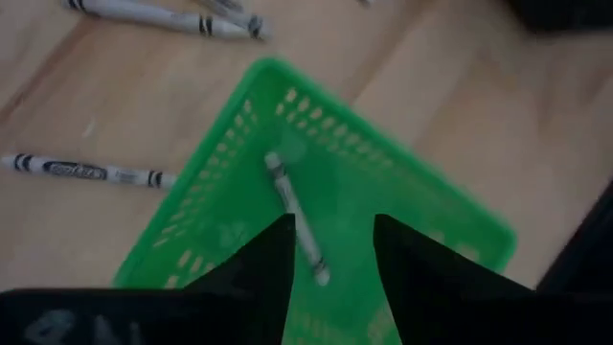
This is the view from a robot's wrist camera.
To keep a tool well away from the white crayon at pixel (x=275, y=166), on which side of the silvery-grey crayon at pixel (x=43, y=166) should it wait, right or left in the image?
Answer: Left.
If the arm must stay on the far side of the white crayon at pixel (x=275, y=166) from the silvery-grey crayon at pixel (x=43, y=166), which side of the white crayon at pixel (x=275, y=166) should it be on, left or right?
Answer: Right.
